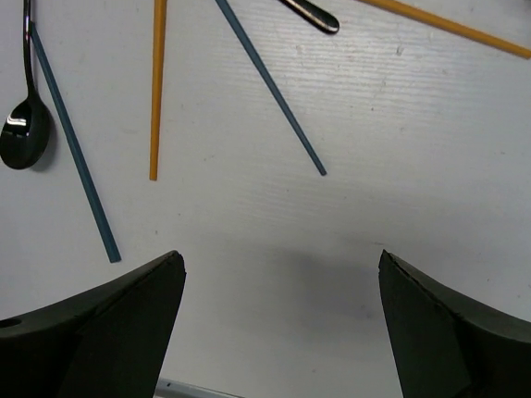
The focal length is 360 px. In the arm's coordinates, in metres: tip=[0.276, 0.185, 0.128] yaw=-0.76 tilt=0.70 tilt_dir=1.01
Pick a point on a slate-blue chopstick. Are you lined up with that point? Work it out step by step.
Slate-blue chopstick: at (70, 136)
Going straight down, the gripper lands at: (314, 212)
Error right in the image ~ -0.187 m
Error up in the image ~ 0.054 m
Image right, in the arm's axes = (cos(yaw), sin(yaw)) = (cos(-0.76), sin(-0.76)) = (0.725, -0.689)
Image up, in the arm's axes = (-sin(yaw), cos(yaw)) = (0.689, 0.725)
Move = error right * image right + error up * image up = -0.187 * (0.725, -0.689) + 0.054 * (0.689, 0.725) = (-0.098, 0.168) m
Goal = tip + move = (0.276, 0.185) + (-0.098, 0.168) = (0.178, 0.353) m
Distance to move = sqrt((-0.098)**2 + 0.168**2) = 0.194 m
Lined up (within 0.02 m)? 0.194 >= 0.02, so no
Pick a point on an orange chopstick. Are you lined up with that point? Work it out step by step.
Orange chopstick: at (477, 35)
Going straight down, the gripper lands at: (314, 212)
Error right in the image ~ 0.099 m
Error up in the image ~ 0.115 m
Image right, in the arm's axes = (cos(yaw), sin(yaw)) = (cos(-0.76), sin(-0.76)) = (0.725, -0.689)
Image up, in the arm's axes = (-sin(yaw), cos(yaw)) = (0.689, 0.725)
Move = error right * image right + error up * image up = 0.099 * (0.725, -0.689) + 0.115 * (0.689, 0.725) = (0.151, 0.015) m
Goal = tip + move = (0.276, 0.185) + (0.151, 0.015) = (0.427, 0.200) m
Distance to move = sqrt(0.151**2 + 0.015**2) = 0.152 m
Lined up (within 0.02 m)? 0.152 >= 0.02, so no
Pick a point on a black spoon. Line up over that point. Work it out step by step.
Black spoon: at (25, 131)
Going straight down, the gripper lands at: (314, 212)
Error right in the image ~ -0.211 m
Error up in the image ~ 0.057 m
Image right, in the arm's axes = (cos(yaw), sin(yaw)) = (cos(-0.76), sin(-0.76)) = (0.725, -0.689)
Image up, in the arm's axes = (-sin(yaw), cos(yaw)) = (0.689, 0.725)
Move = error right * image right + error up * image up = -0.211 * (0.725, -0.689) + 0.057 * (0.689, 0.725) = (-0.114, 0.187) m
Goal = tip + move = (0.276, 0.185) + (-0.114, 0.187) = (0.162, 0.372) m
Distance to move = sqrt((-0.114)**2 + 0.187**2) = 0.219 m
Lined up to begin with (within 0.02 m)? 0.219 >= 0.02, so no
